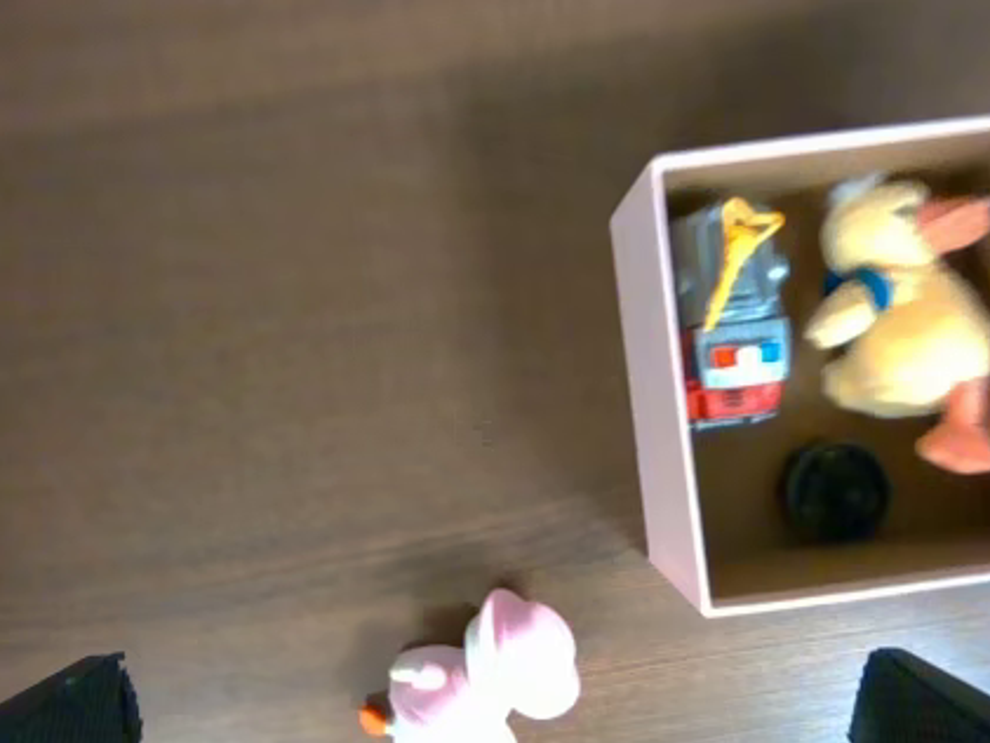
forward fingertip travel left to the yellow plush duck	0.270 meters.
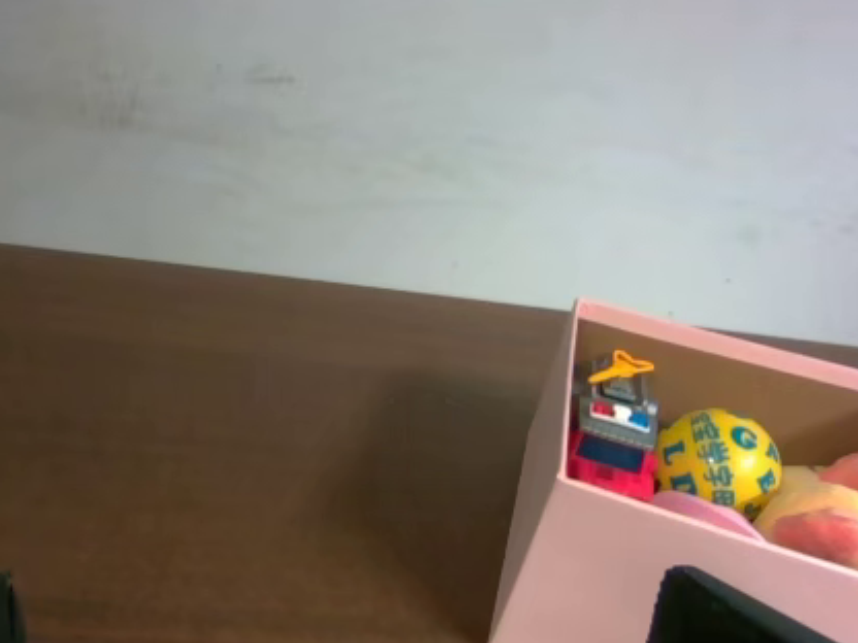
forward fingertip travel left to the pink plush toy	0.169 meters.
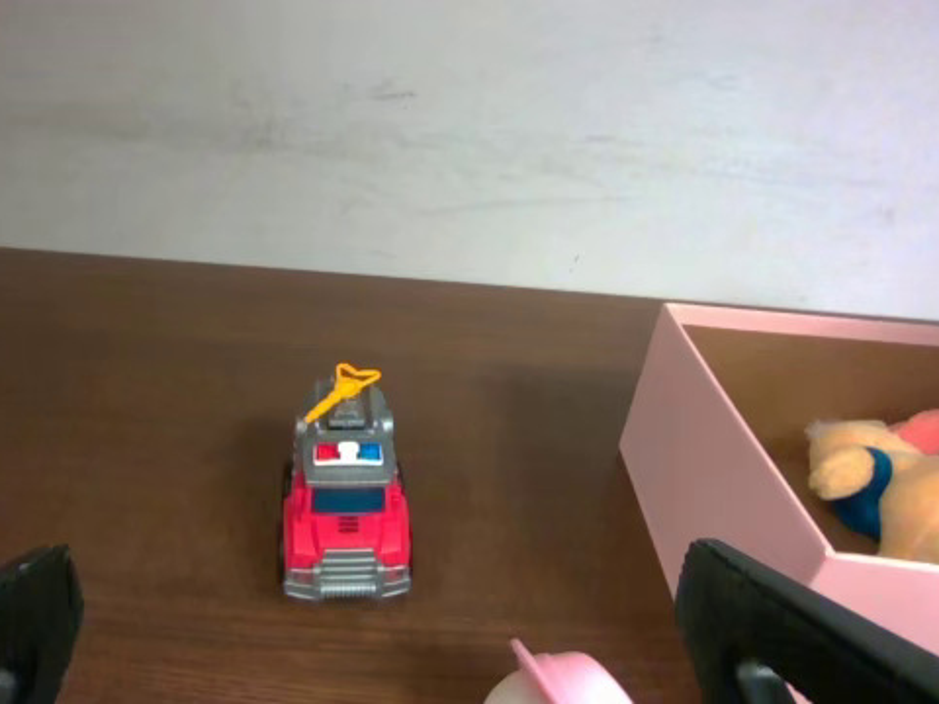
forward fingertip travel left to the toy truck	0.141 meters.
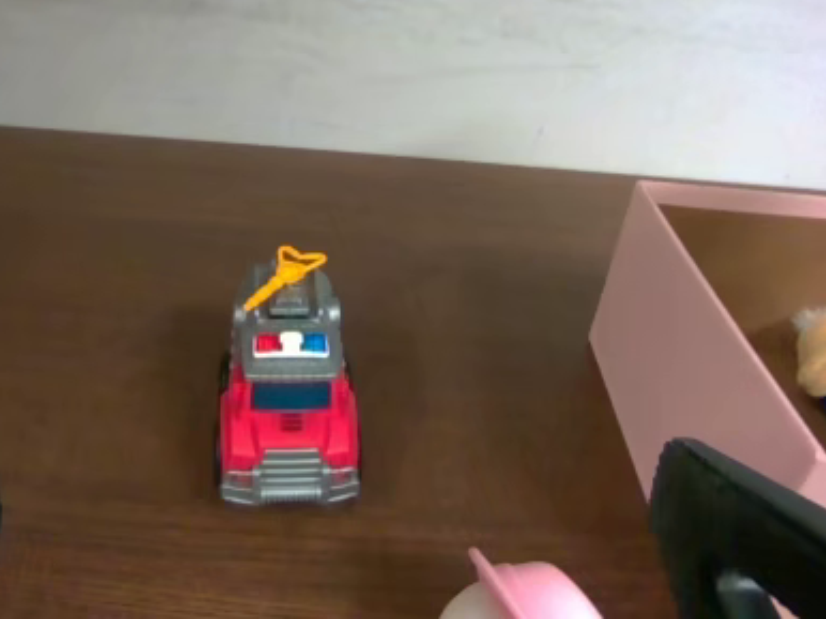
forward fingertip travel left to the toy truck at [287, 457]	0.140 meters.
